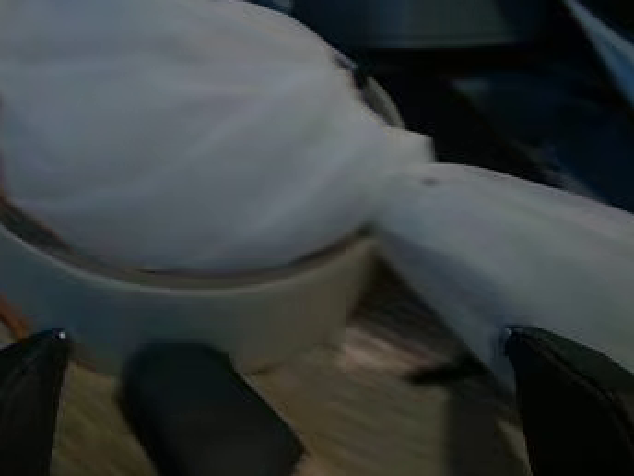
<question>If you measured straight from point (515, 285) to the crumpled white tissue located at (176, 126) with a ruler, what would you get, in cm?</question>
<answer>Somewhere around 5.4 cm.</answer>
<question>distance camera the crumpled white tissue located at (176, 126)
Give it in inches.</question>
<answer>Roughly 4.2 in.</answer>
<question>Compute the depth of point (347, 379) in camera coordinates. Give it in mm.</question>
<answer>Roughly 122 mm.</answer>
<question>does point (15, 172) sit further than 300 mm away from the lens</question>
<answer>No.</answer>
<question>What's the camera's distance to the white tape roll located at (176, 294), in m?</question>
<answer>Maybe 0.105 m.</answer>
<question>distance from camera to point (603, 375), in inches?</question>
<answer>About 3.6 in.</answer>
